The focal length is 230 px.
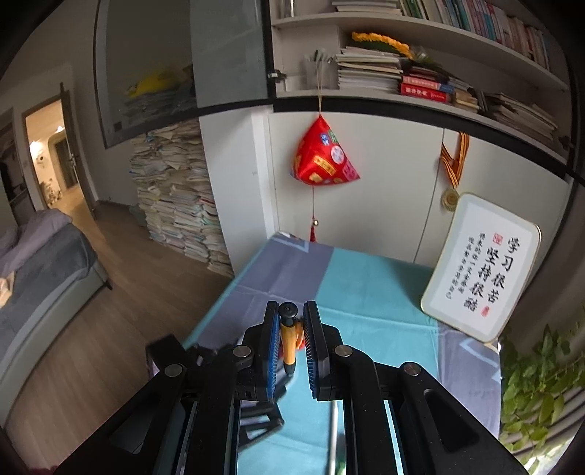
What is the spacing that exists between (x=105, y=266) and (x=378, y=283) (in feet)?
6.111

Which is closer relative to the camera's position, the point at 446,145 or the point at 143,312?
the point at 446,145

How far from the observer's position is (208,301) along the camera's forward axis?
3.578ft

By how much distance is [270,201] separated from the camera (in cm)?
80.5

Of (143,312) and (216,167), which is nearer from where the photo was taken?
(216,167)

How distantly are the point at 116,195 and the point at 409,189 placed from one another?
3.091 metres

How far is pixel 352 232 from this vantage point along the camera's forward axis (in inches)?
29.51

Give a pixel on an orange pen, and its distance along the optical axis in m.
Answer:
(287, 341), 0.122 m

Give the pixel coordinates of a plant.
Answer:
[537, 376]

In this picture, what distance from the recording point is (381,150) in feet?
1.798

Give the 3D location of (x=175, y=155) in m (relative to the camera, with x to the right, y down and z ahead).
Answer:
(-0.568, -0.467, 0.935)

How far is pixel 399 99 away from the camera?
452 millimetres

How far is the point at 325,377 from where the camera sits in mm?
70

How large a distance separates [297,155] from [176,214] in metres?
0.963

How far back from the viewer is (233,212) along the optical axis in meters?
0.854

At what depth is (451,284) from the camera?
1.100ft

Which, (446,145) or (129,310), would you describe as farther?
(129,310)

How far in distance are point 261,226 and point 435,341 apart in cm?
68.1

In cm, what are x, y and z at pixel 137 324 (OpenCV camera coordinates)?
(-81.5, 39.8, 94.8)
